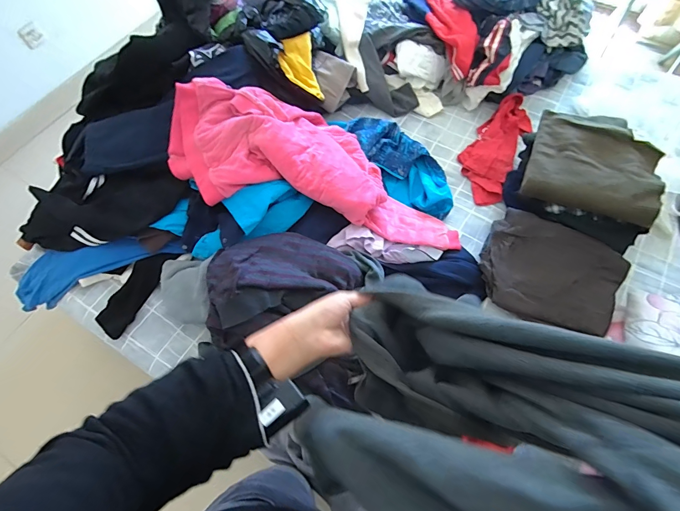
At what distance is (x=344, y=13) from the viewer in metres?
1.068

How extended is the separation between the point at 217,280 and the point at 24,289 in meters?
0.514

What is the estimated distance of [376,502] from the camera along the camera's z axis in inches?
11.78

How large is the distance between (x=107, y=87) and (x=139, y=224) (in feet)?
1.038

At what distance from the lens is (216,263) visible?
780 millimetres

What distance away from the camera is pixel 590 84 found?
48.10 inches

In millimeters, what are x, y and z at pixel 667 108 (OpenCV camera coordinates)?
(1058, -473, 1159)

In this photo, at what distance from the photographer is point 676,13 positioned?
1.663m

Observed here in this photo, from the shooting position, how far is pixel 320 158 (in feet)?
2.856

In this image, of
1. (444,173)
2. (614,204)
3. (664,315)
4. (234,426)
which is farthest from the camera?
(444,173)

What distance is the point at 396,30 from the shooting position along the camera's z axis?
1.081 meters

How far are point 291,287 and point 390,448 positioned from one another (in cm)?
48.2

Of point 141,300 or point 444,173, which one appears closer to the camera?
point 141,300

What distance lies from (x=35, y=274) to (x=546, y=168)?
4.132ft

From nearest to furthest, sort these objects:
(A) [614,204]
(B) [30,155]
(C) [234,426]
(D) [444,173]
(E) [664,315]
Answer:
1. (C) [234,426]
2. (E) [664,315]
3. (A) [614,204]
4. (D) [444,173]
5. (B) [30,155]

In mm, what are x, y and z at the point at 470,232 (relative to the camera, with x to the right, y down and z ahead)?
(364, -64, 1003)

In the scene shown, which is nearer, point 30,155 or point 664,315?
point 664,315

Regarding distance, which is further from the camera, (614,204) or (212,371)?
(614,204)

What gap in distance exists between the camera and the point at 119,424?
12.45 inches

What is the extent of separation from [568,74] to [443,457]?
140.3 centimetres

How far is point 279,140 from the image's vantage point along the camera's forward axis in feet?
2.764

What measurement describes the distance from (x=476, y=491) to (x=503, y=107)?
3.829 feet

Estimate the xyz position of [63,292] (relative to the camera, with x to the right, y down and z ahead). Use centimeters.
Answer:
(-66.8, 8.9, 86.5)
